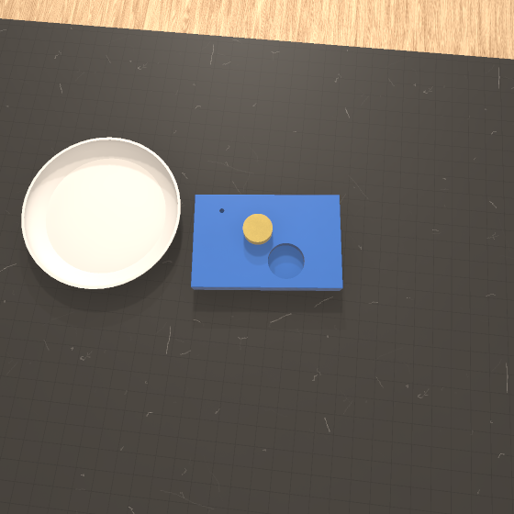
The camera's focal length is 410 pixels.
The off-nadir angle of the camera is 13 deg.
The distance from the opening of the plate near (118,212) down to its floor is 1.2 centimeters.
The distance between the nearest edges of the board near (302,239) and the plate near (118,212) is 1.4 centimeters.
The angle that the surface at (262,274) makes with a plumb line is 90 deg.
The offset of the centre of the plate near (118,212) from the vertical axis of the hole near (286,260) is 18.6 centimeters.
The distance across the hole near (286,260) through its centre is 3.4 centimeters.
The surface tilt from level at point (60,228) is 0 deg.
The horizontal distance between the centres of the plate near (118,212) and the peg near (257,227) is 15.4 centimeters.
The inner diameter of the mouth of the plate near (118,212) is 15.0 centimeters.
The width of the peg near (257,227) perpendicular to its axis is 2.8 centimeters.
